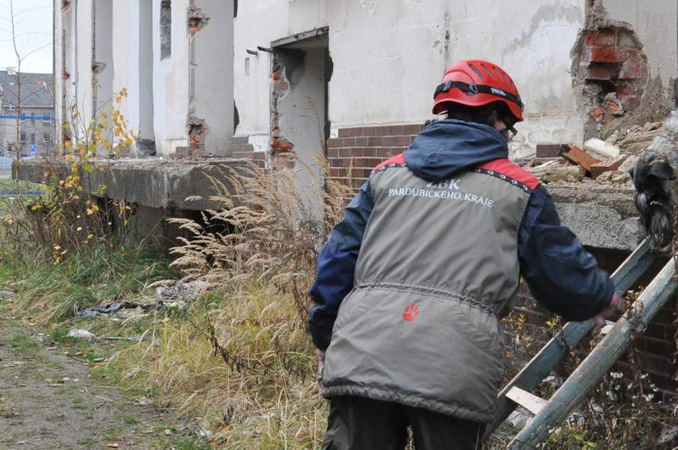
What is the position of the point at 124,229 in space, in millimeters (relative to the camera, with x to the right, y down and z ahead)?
(-2211, 53, 12172)

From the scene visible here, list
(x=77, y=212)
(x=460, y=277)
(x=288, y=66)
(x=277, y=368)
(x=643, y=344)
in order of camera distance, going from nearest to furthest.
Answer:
(x=460, y=277) < (x=643, y=344) < (x=277, y=368) < (x=288, y=66) < (x=77, y=212)

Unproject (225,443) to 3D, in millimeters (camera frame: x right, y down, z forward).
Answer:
(-601, 1164, 6198)

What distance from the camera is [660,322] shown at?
17.9ft

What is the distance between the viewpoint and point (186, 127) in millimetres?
12237

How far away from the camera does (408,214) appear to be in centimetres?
344

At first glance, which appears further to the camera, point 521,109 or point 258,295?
point 258,295

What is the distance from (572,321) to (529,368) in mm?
377

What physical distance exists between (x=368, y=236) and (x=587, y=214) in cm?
189

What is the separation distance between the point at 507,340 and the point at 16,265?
8.61 m

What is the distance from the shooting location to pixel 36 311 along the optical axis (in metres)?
10.6

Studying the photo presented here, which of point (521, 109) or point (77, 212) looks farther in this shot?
point (77, 212)

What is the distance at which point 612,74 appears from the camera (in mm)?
5943

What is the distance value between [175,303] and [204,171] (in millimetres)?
1505

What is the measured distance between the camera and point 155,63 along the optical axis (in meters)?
13.6

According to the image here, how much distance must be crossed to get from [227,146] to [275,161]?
246cm

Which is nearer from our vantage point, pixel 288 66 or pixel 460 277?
pixel 460 277

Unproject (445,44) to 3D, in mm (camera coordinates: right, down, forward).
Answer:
(672, -1129, 7224)

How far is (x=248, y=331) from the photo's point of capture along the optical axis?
23.7 ft

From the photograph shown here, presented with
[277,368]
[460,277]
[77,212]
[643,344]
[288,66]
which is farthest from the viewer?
[77,212]

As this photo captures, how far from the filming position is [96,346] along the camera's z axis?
29.8 ft

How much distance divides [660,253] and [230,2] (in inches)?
342

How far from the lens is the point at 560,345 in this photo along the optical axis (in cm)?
396
